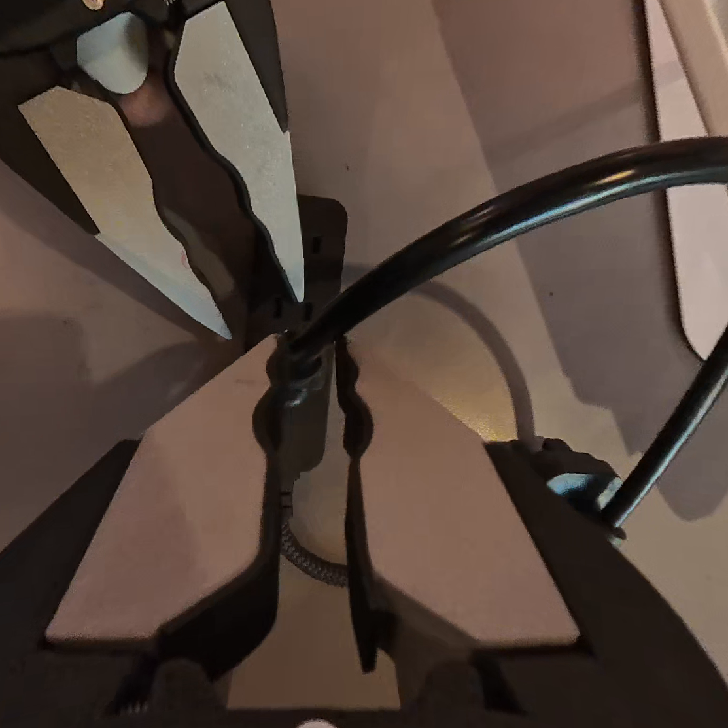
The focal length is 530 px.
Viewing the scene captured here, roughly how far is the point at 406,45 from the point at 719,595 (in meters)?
0.30

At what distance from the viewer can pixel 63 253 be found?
0.23m

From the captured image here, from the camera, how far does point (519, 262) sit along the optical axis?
0.872 ft

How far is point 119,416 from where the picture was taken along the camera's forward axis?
0.751ft

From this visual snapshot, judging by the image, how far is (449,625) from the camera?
0.07 meters

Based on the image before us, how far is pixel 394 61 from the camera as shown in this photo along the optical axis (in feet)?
0.88

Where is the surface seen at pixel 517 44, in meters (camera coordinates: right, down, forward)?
(0.073, -0.157, 0.279)

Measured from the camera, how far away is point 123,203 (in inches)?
6.62

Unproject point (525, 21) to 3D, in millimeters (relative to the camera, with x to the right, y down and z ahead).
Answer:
(77, -168, 281)

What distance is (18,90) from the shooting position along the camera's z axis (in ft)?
0.48

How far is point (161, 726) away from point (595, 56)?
1.079 ft

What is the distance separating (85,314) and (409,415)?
0.626 feet

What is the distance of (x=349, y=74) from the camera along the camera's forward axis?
0.867 ft

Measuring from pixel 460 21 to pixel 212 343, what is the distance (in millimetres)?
200

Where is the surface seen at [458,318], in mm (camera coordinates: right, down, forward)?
(42, -21, 258)

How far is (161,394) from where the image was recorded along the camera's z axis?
23.3 centimetres

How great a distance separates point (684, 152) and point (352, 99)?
7.68 inches
